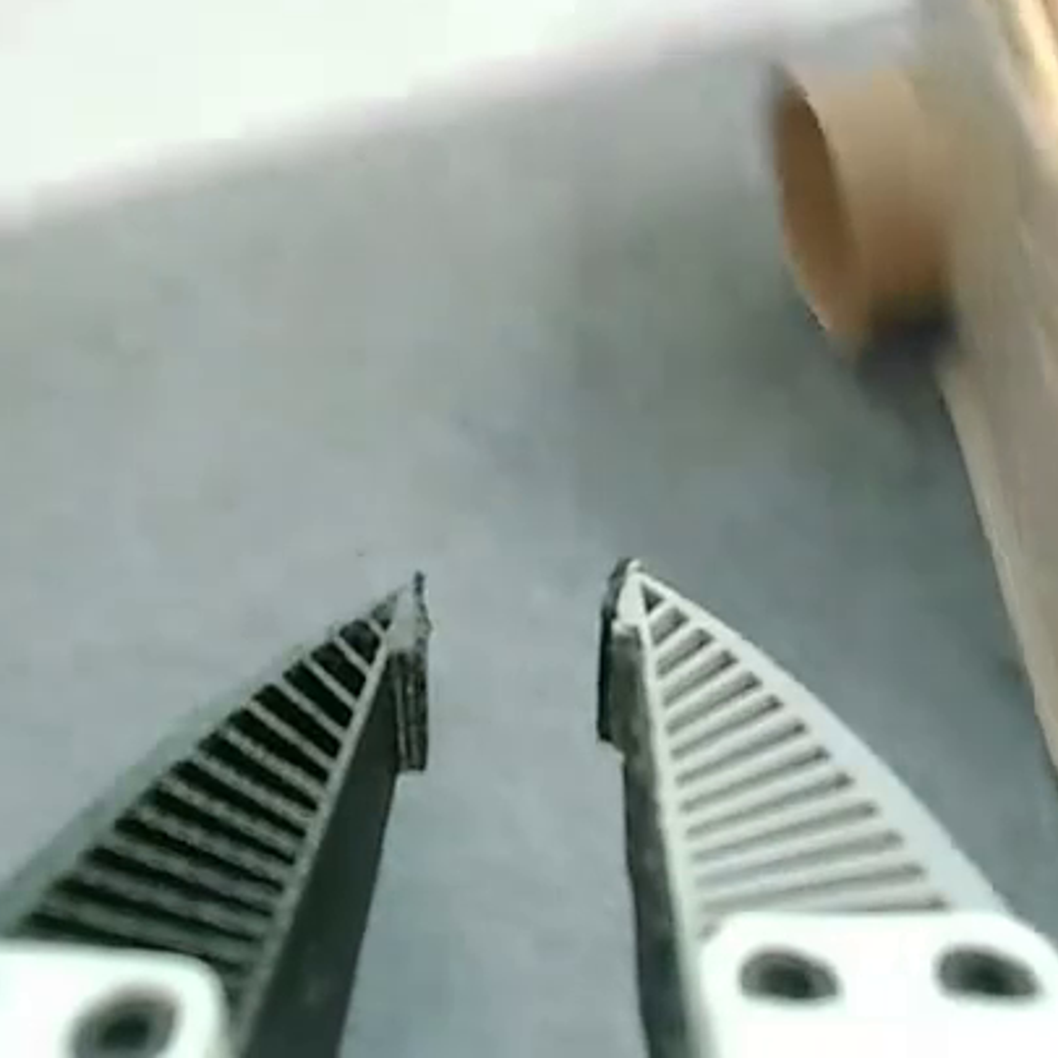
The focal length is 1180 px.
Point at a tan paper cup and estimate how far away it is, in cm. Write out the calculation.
Location: (852, 142)
Endpoints: (845, 74), (878, 336)
Size in pixels = √((878 − 845)² + (336 − 74)²) = 264 px
Real size ≈ 7.0 cm
Distance = focal length × real size ÷ size in pixels = 1180 × 7.0 ÷ 264 = 31.3 cm
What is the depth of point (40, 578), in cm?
36.9
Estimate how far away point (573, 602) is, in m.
0.299
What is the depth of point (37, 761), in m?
0.322
